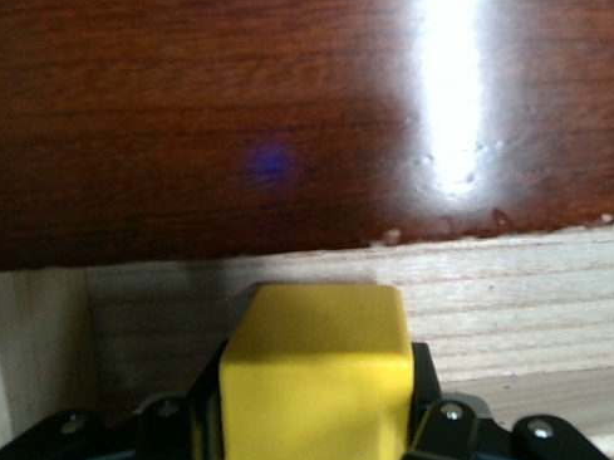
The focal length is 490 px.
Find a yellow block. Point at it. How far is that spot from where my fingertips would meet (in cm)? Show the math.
Where the fingertips would meet: at (327, 368), depth ~ 16.4 cm
Yellow block: at (315, 365), depth ~ 12.1 cm
Forward = object depth - fingertip depth = 12.1 - 16.4 = -4.3 cm
Right of the fingertips ~ 0.0 cm
Down from the fingertips ~ -1.7 cm
Straight-line distance = sqrt(forward**2 + right**2 + down**2) = sqrt((-4.3)**2 + 0.0**2 + (-1.7)**2) = 4.6 cm
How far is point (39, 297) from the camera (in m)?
0.140
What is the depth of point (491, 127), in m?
0.090
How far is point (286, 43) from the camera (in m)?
0.084
